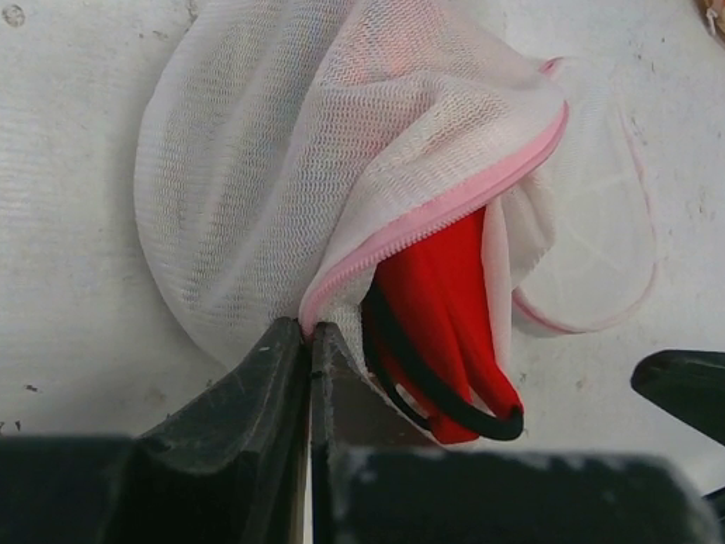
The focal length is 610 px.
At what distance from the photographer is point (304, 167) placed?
0.14 meters

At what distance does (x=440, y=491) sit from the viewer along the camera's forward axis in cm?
3.2

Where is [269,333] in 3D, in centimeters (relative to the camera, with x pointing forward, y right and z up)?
(12.9, -2.0, -1.3)

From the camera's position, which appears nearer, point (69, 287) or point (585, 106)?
point (69, 287)

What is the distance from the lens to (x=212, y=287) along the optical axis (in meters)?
0.16

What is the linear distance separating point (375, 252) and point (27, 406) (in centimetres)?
12.9

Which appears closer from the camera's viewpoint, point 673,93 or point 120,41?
point 120,41

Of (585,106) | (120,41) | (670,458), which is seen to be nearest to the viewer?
(120,41)

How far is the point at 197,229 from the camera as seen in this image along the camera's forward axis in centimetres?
16.9

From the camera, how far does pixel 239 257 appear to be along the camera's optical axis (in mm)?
155

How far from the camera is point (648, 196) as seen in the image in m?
0.43

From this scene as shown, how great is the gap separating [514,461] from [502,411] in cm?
12.3

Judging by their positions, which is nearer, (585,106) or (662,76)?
(585,106)

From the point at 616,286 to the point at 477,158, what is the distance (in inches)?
11.95

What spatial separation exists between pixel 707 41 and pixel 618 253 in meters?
0.23

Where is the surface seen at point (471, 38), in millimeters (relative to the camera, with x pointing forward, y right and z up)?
(162, 29, 62)

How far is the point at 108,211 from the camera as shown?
200 mm

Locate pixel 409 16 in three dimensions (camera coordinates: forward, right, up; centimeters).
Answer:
(15.7, 1.2, 6.6)

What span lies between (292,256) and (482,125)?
5.2cm

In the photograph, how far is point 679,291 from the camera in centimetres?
45.3

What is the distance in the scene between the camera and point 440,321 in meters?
0.15

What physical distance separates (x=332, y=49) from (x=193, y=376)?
12.7 cm

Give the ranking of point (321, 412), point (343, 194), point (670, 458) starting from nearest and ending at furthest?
1. point (321, 412)
2. point (343, 194)
3. point (670, 458)
